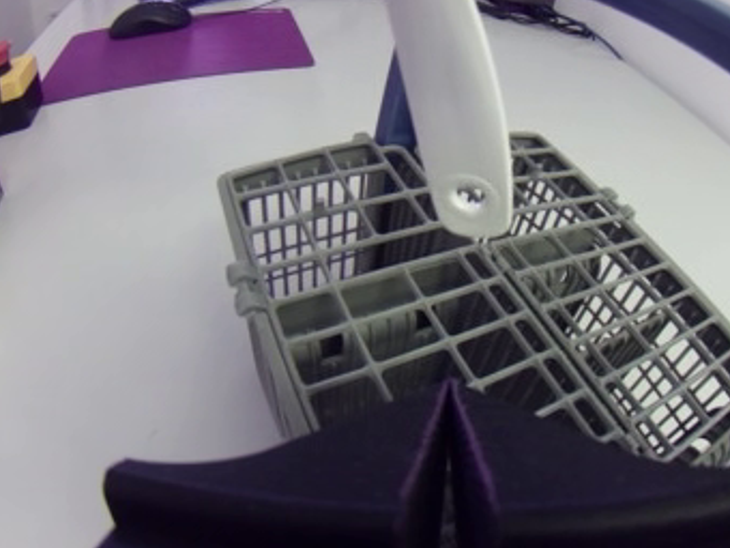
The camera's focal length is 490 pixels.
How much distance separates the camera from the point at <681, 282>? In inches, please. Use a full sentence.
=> The z-distance from the camera to the point at <681, 282> is 5.9 inches.
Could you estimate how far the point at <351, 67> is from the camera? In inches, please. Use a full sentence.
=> From where the picture was taken, the point at <351, 67> is about 21.0 inches away.
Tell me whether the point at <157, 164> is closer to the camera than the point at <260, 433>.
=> no
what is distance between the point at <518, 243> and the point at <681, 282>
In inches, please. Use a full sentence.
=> A straight line from the point at <518, 243> to the point at <681, 282> would be 2.5 inches long.
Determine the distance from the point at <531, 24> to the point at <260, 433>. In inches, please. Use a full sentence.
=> A string stretched from the point at <531, 24> to the point at <260, 433> would measure 33.2 inches.
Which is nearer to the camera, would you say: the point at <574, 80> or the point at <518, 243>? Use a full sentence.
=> Looking at the point at <574, 80> and the point at <518, 243>, what sits nearer the lens is the point at <518, 243>.
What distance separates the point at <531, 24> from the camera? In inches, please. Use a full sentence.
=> From the viewpoint of this photo, the point at <531, 24> is 30.7 inches away.
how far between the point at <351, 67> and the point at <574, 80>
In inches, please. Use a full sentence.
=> distance from the point at <351, 67> to the point at <574, 80> is roughly 12.5 inches
